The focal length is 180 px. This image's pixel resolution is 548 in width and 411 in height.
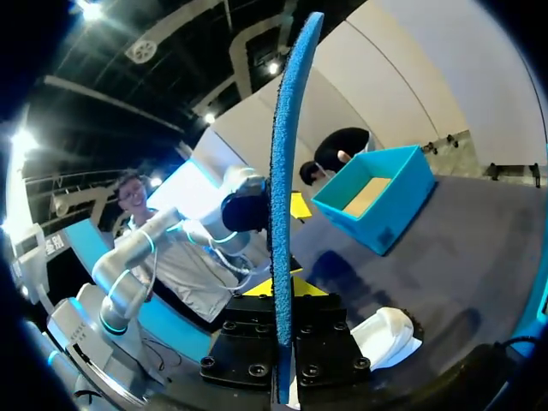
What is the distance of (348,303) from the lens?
1.271 ft

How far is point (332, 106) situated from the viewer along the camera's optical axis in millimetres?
1870

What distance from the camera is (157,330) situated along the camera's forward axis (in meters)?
1.517

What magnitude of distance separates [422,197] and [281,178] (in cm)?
52.7

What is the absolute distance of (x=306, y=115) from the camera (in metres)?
1.873

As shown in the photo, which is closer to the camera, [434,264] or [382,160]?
[434,264]

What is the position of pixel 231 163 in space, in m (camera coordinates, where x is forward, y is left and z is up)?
(1.791, 0.575, 0.489)

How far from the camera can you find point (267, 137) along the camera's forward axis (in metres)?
1.824

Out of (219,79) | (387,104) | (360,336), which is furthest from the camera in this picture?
(219,79)

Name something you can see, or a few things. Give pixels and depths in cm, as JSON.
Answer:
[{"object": "insole", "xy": [282, 214], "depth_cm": 6.4}, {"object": "shoe", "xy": [380, 336], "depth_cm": 22.3}]

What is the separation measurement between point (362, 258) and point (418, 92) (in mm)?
1999

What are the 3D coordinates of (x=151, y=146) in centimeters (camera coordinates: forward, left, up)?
(368.0, 369.6, 174.2)

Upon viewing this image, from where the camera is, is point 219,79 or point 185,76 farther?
point 219,79

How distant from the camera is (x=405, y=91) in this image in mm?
1322

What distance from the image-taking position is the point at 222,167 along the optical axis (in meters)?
1.874

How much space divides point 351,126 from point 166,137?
4.630 metres

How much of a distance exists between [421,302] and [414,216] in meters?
0.259

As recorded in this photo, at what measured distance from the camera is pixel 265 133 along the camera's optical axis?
5.975 feet
